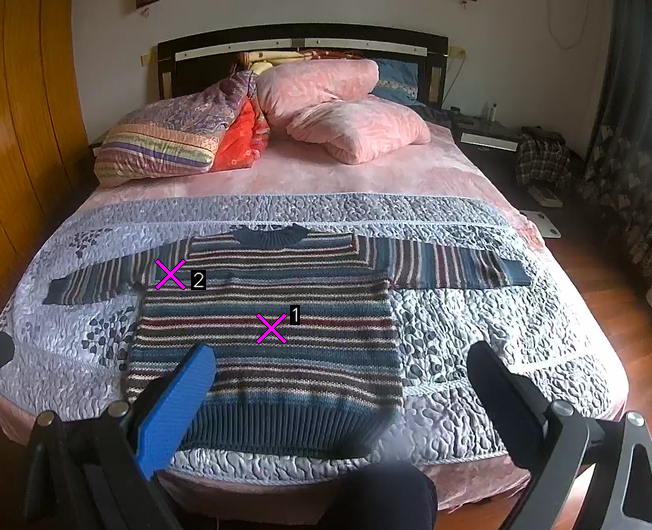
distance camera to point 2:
61.4 centimetres
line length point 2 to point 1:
27.1 centimetres
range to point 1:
53.3 centimetres
